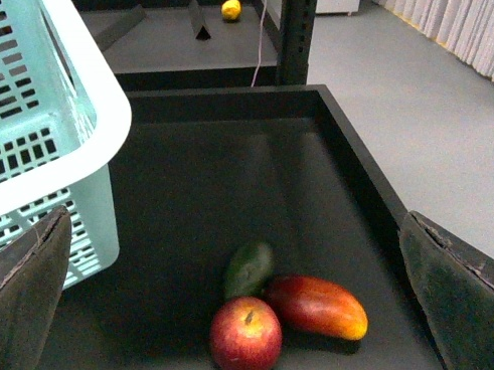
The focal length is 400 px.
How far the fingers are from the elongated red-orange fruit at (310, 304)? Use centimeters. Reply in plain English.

The elongated red-orange fruit at (310, 304) is located 41.7 cm from the end effector's fingertips.

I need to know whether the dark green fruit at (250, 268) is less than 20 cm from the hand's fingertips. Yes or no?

no

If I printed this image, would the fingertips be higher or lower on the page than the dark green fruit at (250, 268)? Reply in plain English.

In the image, the fingertips appear higher than the dark green fruit at (250, 268).

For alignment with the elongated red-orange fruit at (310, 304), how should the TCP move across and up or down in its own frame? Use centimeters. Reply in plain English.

To center the elongated red-orange fruit at (310, 304) on the tool axis, the gripper moves 11.6 cm to the right and 33.2 cm down.

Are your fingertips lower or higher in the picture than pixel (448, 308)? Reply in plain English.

The fingertips are higher in the picture.

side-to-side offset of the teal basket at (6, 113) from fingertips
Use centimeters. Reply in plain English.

To line the gripper up with the teal basket at (6, 113), it needs to move 21.7 cm to the left.

